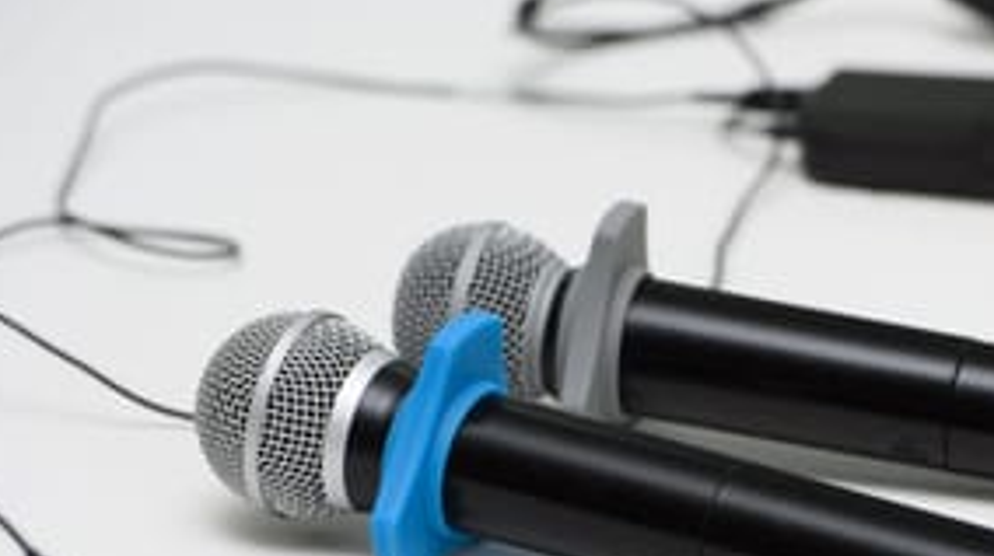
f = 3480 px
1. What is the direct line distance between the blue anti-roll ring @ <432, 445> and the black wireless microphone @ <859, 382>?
Roughly 109 mm.
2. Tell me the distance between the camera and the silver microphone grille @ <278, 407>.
Looks like 847 mm.
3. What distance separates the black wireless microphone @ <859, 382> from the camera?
The camera is 866 mm from the black wireless microphone @ <859, 382>.
